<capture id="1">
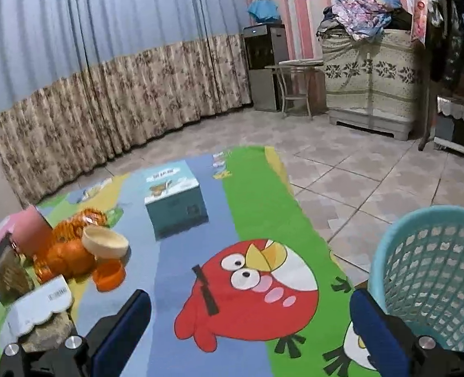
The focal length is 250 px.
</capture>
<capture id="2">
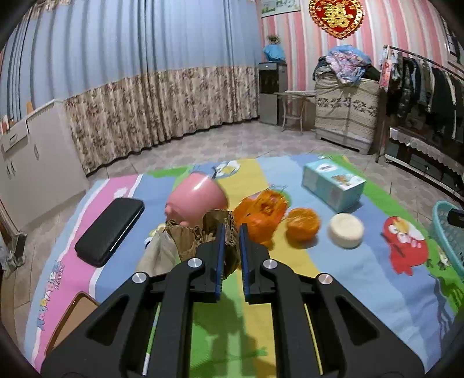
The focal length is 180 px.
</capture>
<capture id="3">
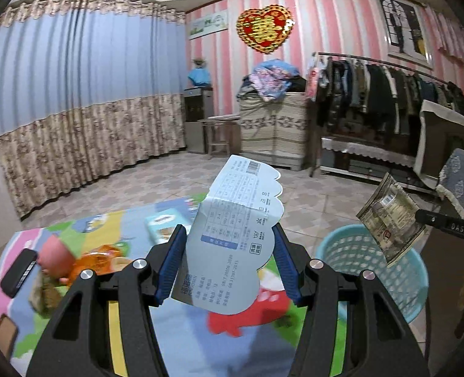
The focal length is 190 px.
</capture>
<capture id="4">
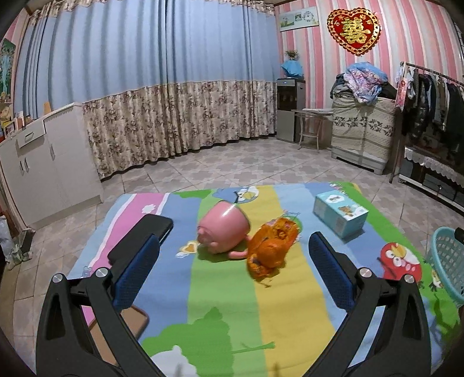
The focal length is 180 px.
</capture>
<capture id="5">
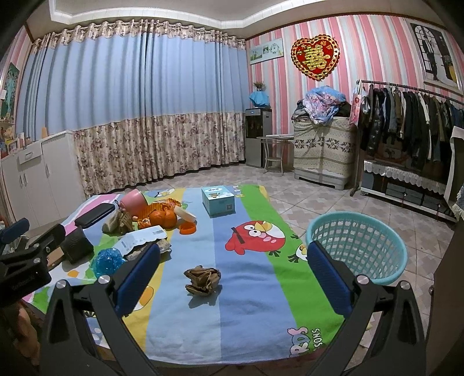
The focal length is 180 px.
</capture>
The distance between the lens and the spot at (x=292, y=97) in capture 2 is 2.3 metres.
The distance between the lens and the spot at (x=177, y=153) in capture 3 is 2.9 metres.
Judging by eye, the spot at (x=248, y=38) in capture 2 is 2.2 metres from the camera.
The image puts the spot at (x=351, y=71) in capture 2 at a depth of 1.3 metres.
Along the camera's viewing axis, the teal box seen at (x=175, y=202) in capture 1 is 0.3 metres out.
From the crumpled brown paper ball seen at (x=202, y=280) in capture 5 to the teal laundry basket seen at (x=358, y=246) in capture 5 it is 0.4 metres.
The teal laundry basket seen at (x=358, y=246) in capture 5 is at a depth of 0.4 metres.
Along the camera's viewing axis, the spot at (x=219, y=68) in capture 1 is 2.6 metres out.
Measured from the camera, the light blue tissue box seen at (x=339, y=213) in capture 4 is 0.3 metres away.
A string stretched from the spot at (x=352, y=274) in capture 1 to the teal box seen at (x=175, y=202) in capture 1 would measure 0.7 metres.
